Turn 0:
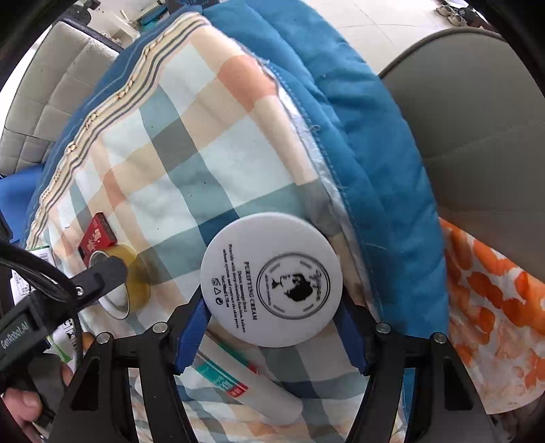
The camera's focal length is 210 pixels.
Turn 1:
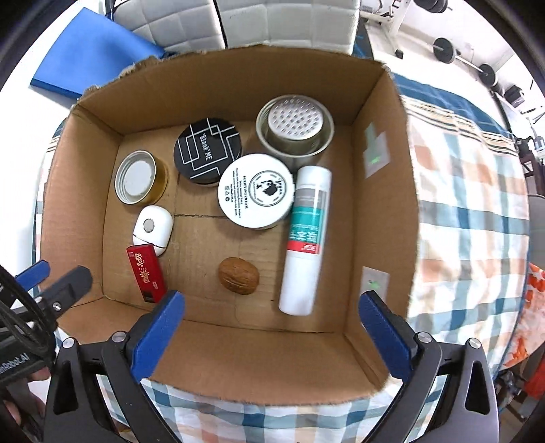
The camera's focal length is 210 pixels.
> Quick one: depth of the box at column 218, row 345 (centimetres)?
16.4 centimetres.
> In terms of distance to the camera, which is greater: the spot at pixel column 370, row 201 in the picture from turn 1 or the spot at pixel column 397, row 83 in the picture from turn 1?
The spot at pixel column 397, row 83 in the picture from turn 1.
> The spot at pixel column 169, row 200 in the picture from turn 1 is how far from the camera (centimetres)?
21.6 centimetres.
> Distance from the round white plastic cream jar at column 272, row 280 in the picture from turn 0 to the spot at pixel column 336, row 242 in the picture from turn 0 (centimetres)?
4.7 centimetres.
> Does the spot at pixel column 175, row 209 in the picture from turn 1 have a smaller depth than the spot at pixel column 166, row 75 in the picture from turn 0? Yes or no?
No.
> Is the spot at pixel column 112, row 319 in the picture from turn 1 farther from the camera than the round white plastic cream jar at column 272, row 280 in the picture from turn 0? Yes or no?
Yes.
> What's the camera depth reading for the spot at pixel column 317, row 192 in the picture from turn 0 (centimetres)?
11.1 centimetres.
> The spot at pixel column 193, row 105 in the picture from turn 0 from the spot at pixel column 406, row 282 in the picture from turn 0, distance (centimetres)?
18.9 centimetres.
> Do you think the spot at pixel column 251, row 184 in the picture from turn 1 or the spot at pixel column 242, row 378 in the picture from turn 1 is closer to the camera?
The spot at pixel column 242, row 378 in the picture from turn 1.
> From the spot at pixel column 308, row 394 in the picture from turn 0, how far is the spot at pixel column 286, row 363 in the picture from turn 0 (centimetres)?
5.6 centimetres.
